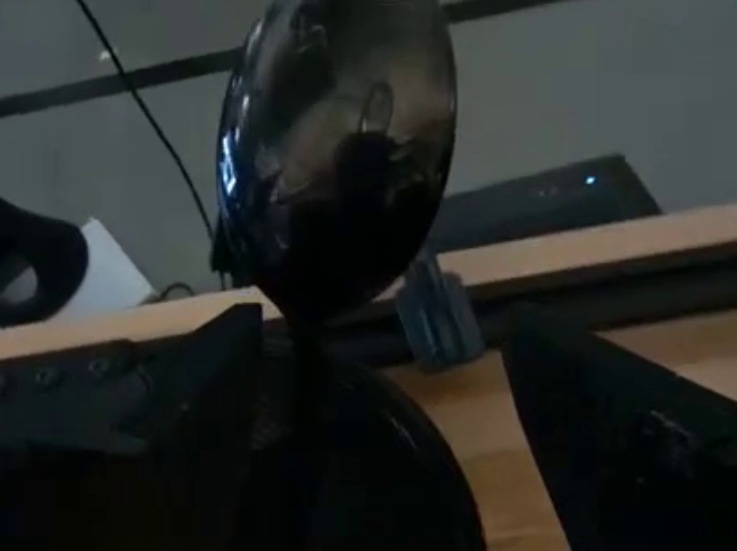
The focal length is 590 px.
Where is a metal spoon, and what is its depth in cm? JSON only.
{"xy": [337, 137], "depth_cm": 9.9}
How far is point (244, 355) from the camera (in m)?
0.088
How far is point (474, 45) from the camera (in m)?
1.404
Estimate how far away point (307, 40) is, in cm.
10.0
